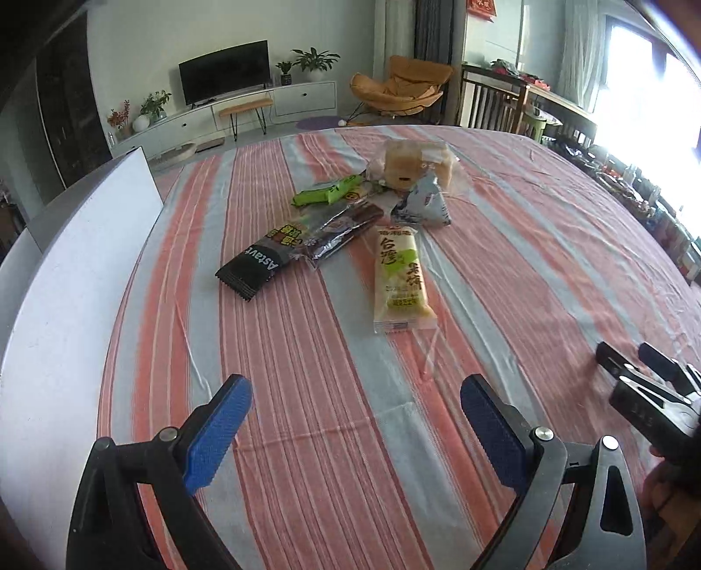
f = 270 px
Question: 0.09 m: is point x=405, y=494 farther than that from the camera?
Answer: Yes.

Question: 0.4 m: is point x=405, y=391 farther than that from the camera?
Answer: No.

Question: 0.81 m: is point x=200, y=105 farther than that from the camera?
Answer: Yes.

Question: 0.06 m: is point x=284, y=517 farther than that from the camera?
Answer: Yes.

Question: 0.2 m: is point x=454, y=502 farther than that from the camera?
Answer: No.

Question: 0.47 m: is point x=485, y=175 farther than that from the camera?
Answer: No.

